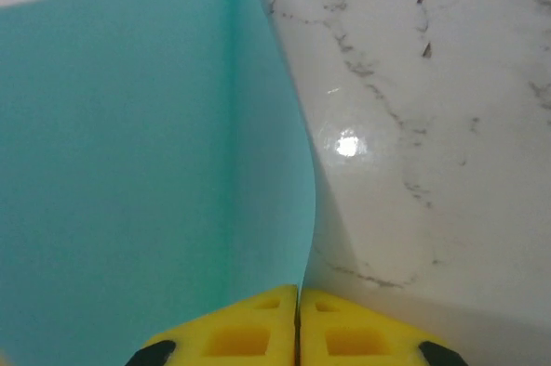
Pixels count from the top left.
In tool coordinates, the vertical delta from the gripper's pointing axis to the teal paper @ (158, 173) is thirty-three millimetres up.
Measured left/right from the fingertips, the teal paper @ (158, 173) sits thirty-four millimetres to the left.
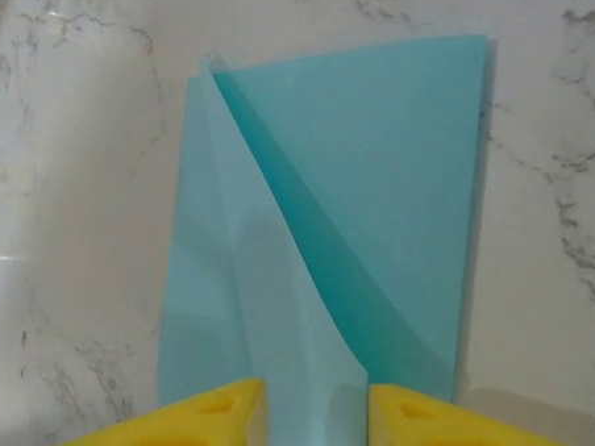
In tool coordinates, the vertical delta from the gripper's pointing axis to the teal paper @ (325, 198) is twenty-three millimetres up.
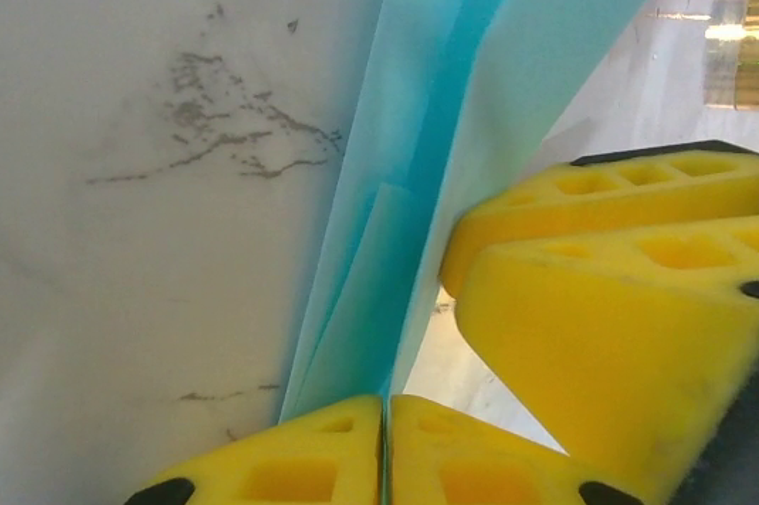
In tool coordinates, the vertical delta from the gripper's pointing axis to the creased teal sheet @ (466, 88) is fifty-two millimetres up.
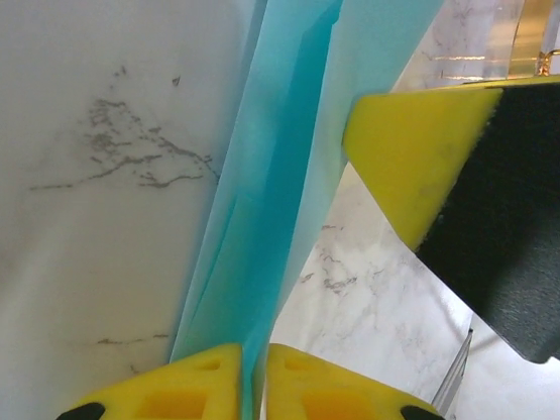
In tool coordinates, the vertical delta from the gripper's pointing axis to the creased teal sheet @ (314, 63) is sixty-three millimetres up.
